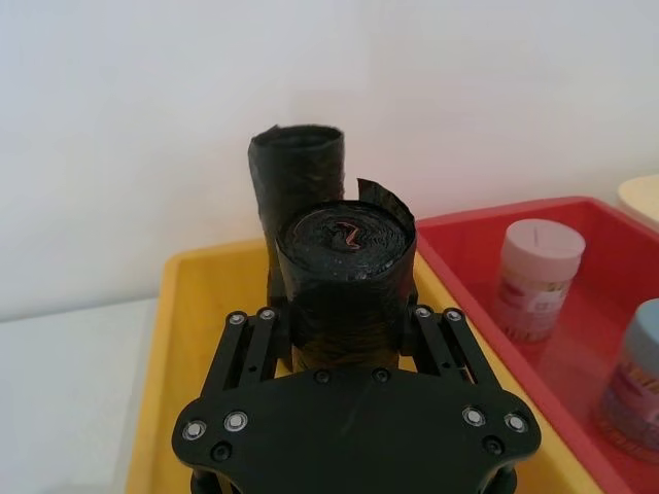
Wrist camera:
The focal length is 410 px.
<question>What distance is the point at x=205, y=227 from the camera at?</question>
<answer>I'd estimate 36.8 centimetres.</answer>
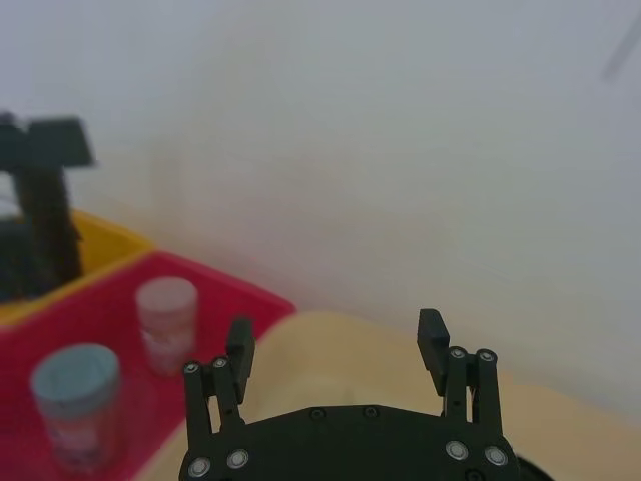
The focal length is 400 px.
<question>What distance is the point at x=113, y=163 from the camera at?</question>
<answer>I'd estimate 48.4 centimetres.</answer>
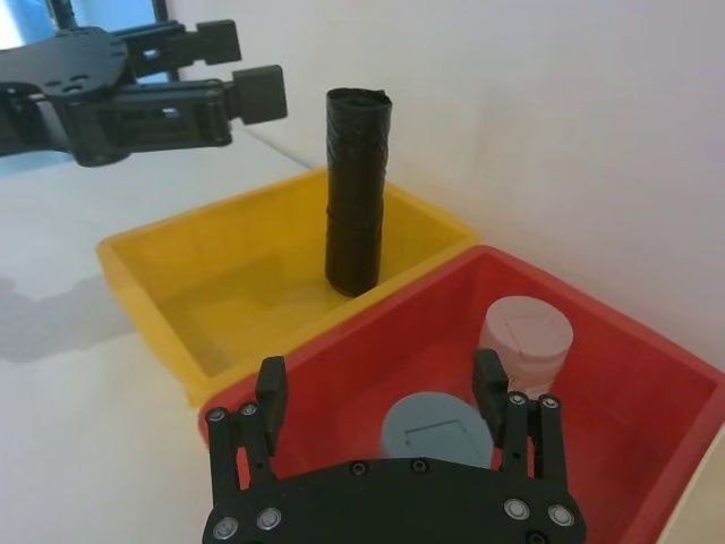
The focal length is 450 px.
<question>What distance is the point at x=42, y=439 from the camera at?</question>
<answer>I'd estimate 27.4 centimetres.</answer>
